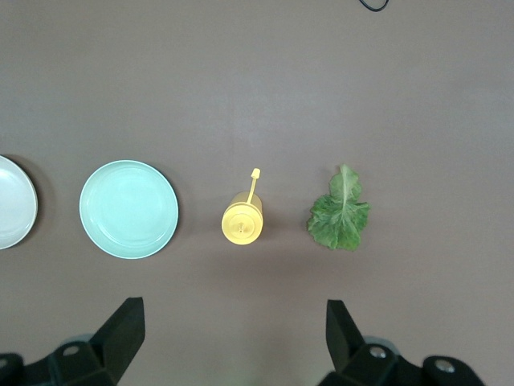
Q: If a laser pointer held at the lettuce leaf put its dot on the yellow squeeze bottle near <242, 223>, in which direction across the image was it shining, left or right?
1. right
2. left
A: 2. left
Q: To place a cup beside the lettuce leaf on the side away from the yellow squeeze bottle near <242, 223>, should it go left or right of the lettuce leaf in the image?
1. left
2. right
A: 2. right
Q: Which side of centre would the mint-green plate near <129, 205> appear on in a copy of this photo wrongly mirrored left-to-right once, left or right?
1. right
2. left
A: 1. right
